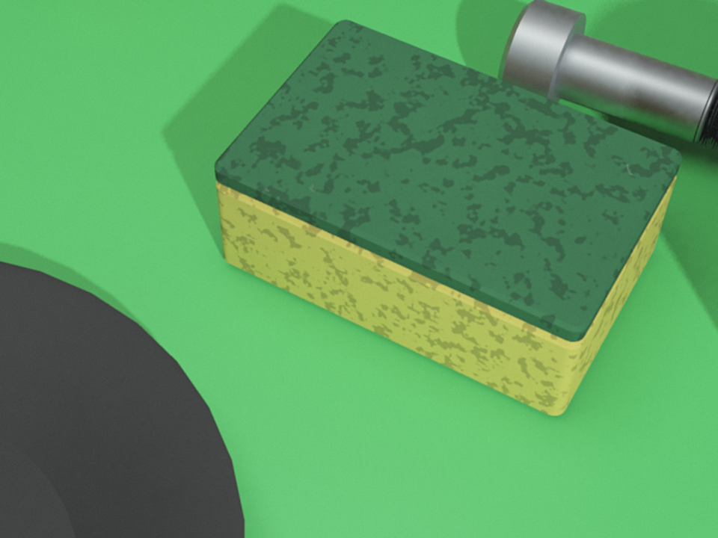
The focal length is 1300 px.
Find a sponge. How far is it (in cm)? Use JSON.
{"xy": [446, 211], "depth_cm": 31.7}
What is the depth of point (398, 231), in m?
0.31
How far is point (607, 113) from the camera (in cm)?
38.0
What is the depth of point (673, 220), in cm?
36.8
